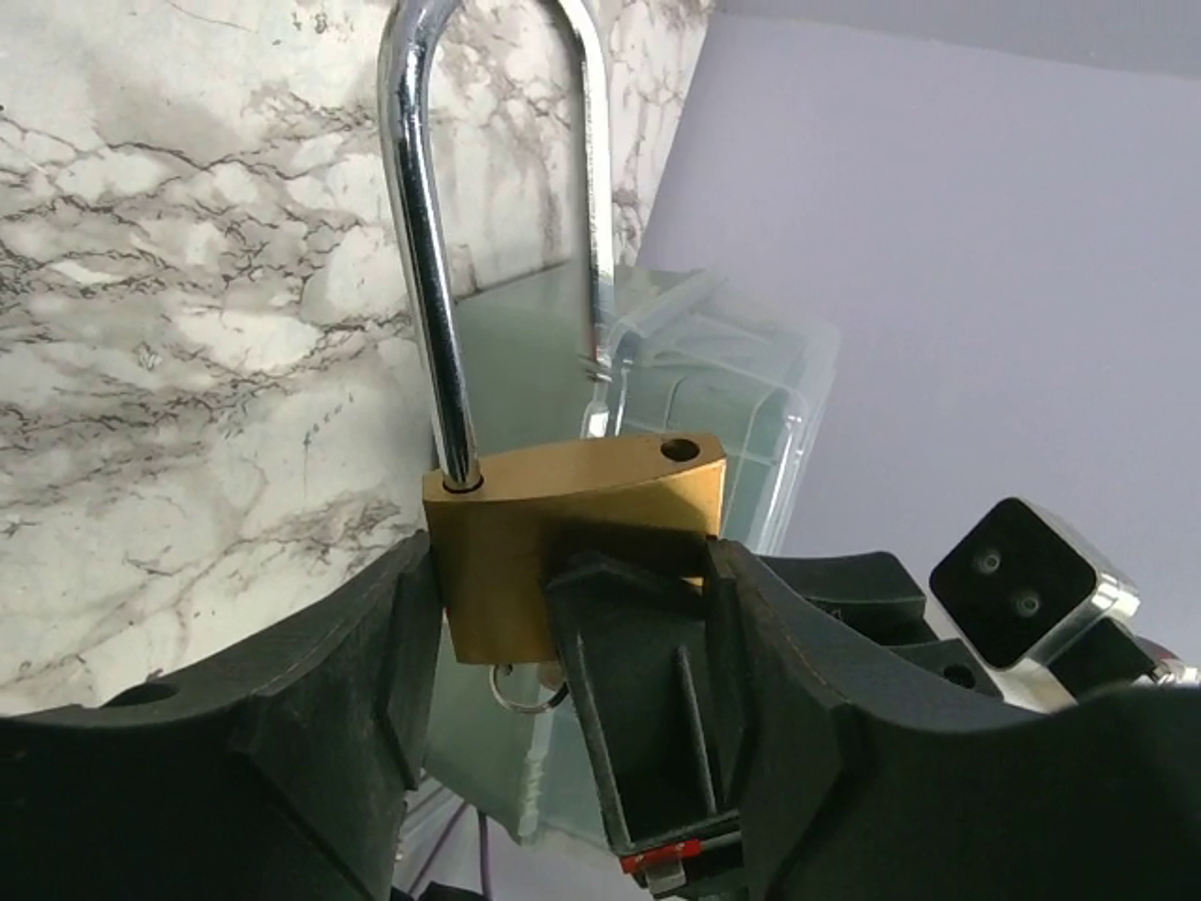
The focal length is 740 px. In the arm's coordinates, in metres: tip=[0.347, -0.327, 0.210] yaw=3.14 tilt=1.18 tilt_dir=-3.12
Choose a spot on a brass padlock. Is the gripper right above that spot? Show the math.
Brass padlock: at (511, 515)
Spot straight below the gripper: (573, 552)
Error right in the picture ≈ -0.008 m
Error up in the picture ≈ 0.018 m
Picture right, in the arm's axes = (cos(yaw), sin(yaw)) = (cos(3.14), sin(3.14)) = (-1.000, 0.002)
Picture up, in the arm's axes = (-sin(yaw), cos(yaw)) = (-0.002, -1.000)
Move = error right · picture right + error up · picture up = -0.008 · (-1.000, 0.002) + 0.018 · (-0.002, -1.000) = (0.008, -0.018) m
Target = tip + move = (0.347, -0.327) + (0.008, -0.018) = (0.355, -0.345) m
Length of the move = √(0.008² + (-0.018)²) = 0.01970 m
Lined up (within 0.02 m)? 0.01970 < 0.02, so yes
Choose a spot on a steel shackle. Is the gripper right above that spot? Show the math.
Steel shackle: at (419, 201)
Spot straight below the gripper: (573, 552)
Error right in the picture ≈ 0.006 m (measured parallel to the ground, though from here the point appears left of the landing spot)
Error up in the picture ≈ 0.069 m
Picture right, in the arm's axes = (cos(yaw), sin(yaw)) = (cos(3.14), sin(3.14)) = (-1.000, 0.002)
Picture up, in the arm's axes = (-sin(yaw), cos(yaw)) = (-0.002, -1.000)
Move = error right · picture right + error up · picture up = 0.006 · (-1.000, 0.002) + 0.069 · (-0.002, -1.000) = (-0.006, -0.069) m
Target = tip + move = (0.347, -0.327) + (-0.006, -0.069) = (0.341, -0.396) m
Length of the move = √((-0.006)² + (-0.069)²) = 0.069 m
Lined up (within 0.02 m)? 0.069 ≥ 0.02, so no
